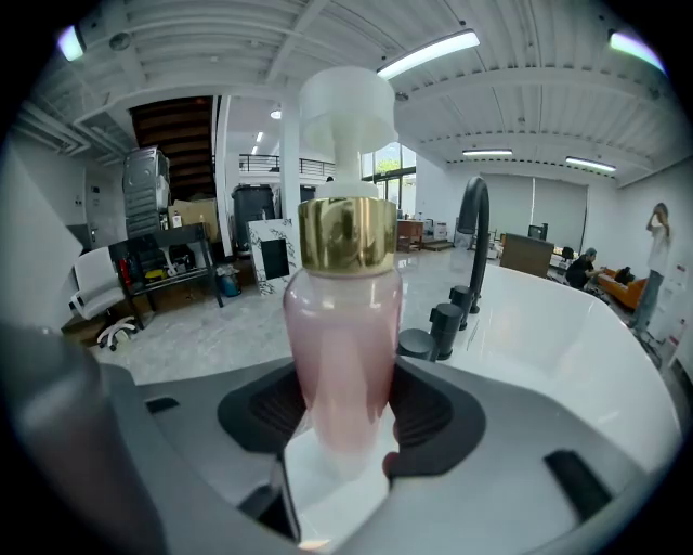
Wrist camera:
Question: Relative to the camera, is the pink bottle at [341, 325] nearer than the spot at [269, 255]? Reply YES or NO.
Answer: YES.

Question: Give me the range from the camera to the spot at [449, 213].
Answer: 524.7 cm.

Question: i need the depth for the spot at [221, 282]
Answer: 163.5 cm.

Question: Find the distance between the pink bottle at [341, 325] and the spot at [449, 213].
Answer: 678.8 cm.

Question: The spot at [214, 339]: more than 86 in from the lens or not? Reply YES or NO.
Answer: NO.

